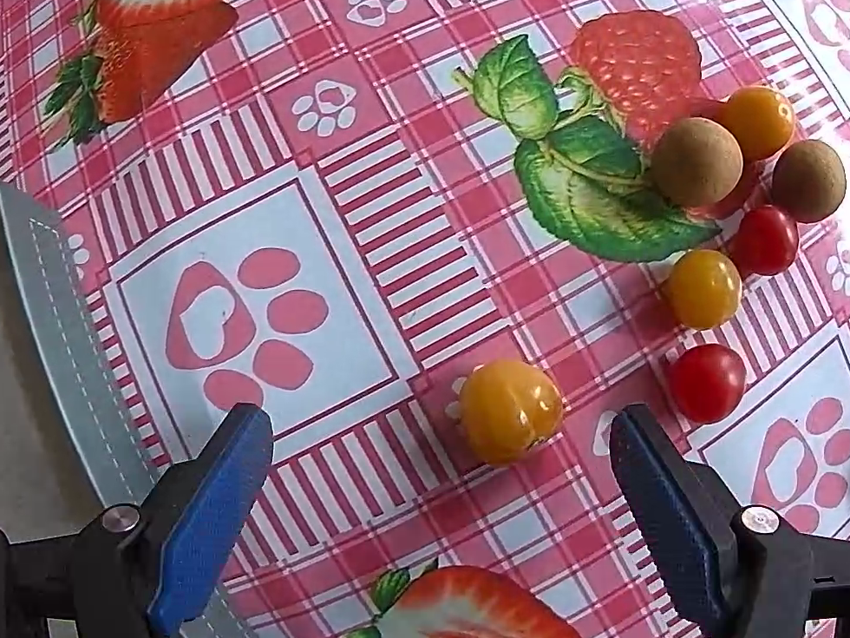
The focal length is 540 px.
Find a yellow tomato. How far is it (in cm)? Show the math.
Location: (509, 411)
Opposite edges: (466, 436), (548, 376)
Size in the image = sqrt((548 - 466)**2 + (436 - 376)**2) = 102 px
Actual size ~ 2.4 cm
Depth = focal length * actual size / size in the image = 540 * 2.4 / 102 = 12.7 cm
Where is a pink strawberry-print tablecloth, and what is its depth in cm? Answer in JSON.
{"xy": [349, 40], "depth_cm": 15.5}
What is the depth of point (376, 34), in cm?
15.5
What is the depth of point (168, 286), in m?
0.139
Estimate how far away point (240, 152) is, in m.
0.147
